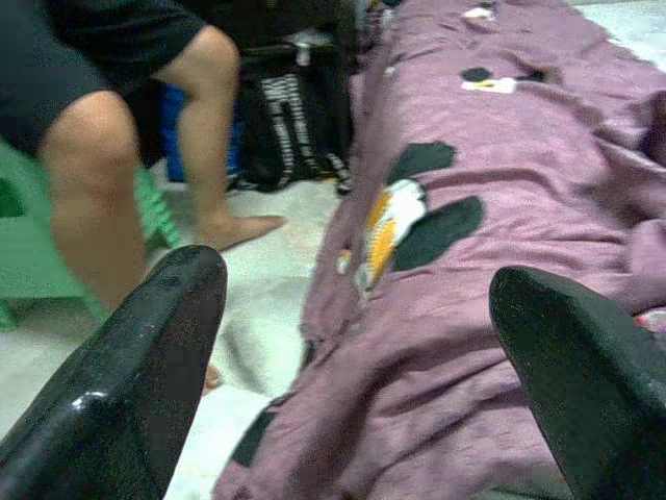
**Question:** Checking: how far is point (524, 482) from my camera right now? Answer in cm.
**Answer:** ~24.0 cm.

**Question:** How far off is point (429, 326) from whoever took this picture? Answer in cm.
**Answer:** ~26.6 cm.

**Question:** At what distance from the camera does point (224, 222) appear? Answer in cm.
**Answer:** ~102.3 cm.

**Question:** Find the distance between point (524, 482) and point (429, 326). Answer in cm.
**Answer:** ~10.1 cm.

